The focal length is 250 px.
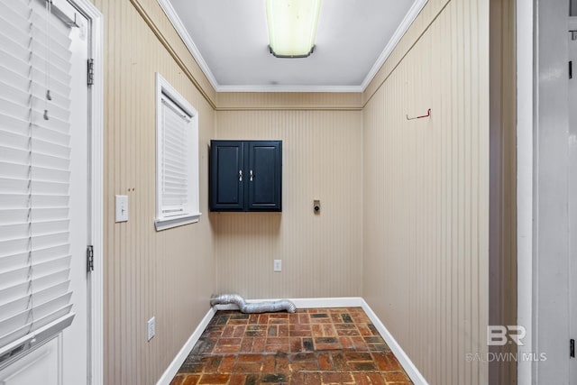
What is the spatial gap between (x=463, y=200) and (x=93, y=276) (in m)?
1.76

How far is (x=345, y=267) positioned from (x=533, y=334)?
2044 millimetres

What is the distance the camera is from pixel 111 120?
121 cm

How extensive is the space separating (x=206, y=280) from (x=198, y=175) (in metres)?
1.10

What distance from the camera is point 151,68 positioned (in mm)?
1594

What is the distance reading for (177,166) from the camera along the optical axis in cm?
212

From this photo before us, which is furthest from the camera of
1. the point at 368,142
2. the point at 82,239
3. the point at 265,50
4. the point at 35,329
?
the point at 368,142

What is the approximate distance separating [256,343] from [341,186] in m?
1.86

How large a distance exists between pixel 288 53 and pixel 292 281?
241 centimetres

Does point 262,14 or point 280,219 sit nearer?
point 262,14

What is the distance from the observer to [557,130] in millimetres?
1003

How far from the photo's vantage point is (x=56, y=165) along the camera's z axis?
91 cm

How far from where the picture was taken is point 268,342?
225 cm

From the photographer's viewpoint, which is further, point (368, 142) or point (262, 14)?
point (368, 142)

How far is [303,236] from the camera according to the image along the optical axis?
9.87ft

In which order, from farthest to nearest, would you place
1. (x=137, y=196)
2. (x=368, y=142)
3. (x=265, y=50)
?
(x=368, y=142), (x=265, y=50), (x=137, y=196)

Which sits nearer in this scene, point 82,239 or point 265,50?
point 82,239

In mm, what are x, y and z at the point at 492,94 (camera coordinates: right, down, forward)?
(900, -433, 1113)

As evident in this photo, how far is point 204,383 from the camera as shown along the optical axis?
1.77 m

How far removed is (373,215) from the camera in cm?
266

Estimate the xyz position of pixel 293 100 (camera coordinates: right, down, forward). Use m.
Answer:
(0.06, -1.09, 2.99)

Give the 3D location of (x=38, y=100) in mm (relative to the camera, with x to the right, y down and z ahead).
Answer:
(-832, -306, 839)

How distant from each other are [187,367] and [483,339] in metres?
1.96
